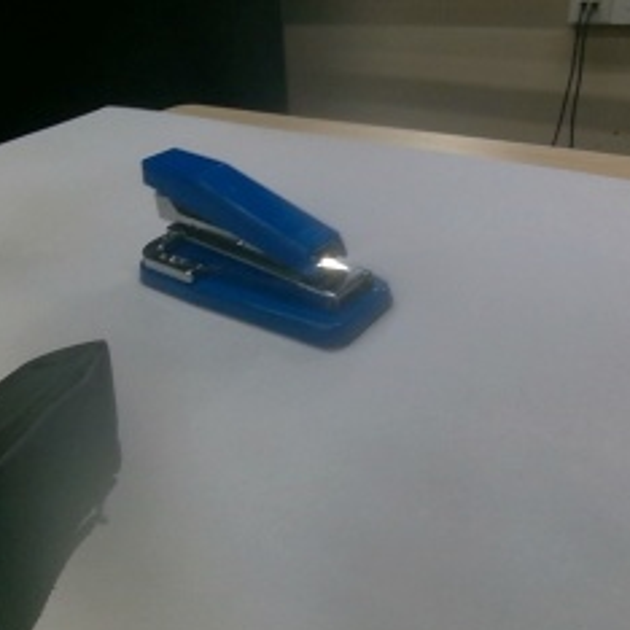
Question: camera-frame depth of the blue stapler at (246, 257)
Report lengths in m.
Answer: About 0.273 metres.

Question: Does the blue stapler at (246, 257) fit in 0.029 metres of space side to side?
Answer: no

